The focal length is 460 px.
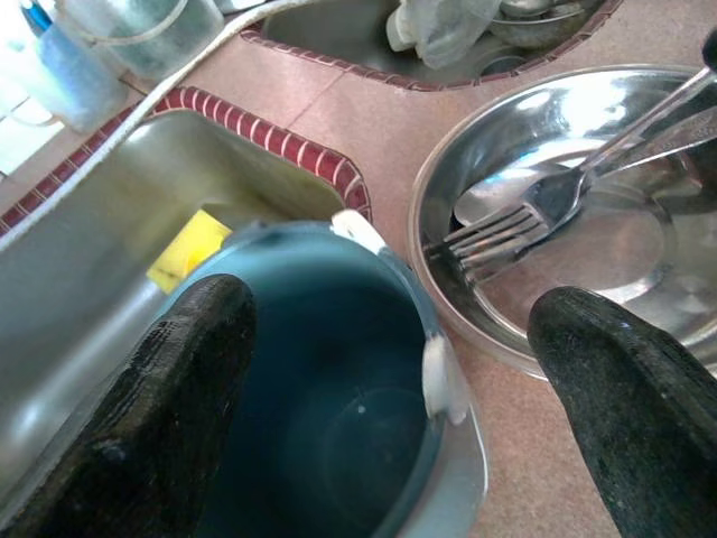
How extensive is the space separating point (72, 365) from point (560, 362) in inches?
20.45

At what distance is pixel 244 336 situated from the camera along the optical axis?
0.304 ft

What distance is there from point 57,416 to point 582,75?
1.768 feet

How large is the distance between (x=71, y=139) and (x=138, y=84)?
0.086 metres

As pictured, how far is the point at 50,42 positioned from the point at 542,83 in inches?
15.38

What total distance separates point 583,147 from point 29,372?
0.523 meters

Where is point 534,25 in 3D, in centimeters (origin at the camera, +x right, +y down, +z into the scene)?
(19.3, -26.8, 49.4)

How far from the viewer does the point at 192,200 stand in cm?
48.5

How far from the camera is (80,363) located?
47.5cm

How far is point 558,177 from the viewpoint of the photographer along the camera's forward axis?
19.7cm

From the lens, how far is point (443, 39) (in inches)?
18.98

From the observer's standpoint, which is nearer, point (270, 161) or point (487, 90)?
point (487, 90)

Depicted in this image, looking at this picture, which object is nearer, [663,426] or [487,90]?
[663,426]

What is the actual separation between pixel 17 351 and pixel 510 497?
0.476 m

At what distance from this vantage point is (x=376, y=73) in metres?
0.307

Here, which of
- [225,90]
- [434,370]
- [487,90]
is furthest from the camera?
[225,90]

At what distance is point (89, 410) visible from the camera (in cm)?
6.0

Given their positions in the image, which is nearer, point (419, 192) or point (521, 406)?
point (521, 406)

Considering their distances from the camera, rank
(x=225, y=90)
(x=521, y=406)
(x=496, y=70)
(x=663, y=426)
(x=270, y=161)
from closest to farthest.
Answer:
(x=663, y=426) < (x=521, y=406) < (x=270, y=161) < (x=225, y=90) < (x=496, y=70)

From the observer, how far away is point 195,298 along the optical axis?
8.5cm

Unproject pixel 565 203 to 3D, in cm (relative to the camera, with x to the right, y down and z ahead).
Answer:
(8.8, -2.8, 19.2)

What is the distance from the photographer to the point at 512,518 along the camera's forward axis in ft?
0.491

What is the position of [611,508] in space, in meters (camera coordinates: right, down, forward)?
(0.041, 0.039, 0.074)
